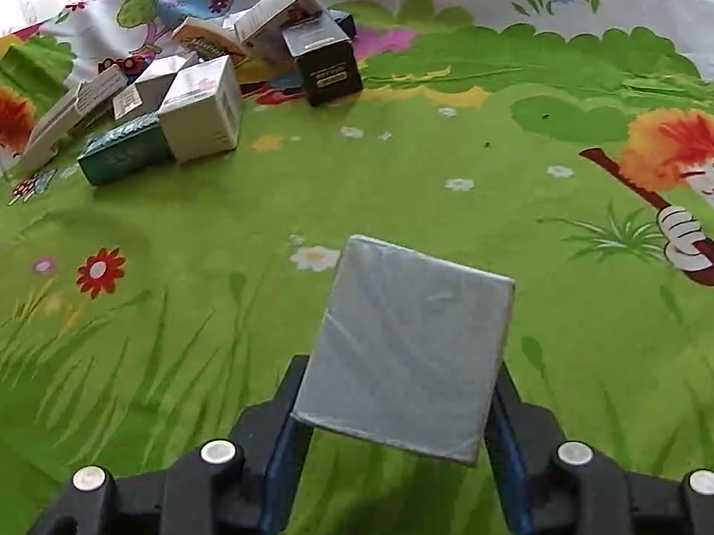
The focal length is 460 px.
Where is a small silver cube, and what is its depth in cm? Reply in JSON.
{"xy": [406, 360], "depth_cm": 9.4}
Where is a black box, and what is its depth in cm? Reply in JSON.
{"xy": [320, 47], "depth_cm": 26.2}
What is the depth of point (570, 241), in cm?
18.1
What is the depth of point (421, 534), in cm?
11.3
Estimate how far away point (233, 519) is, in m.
0.06
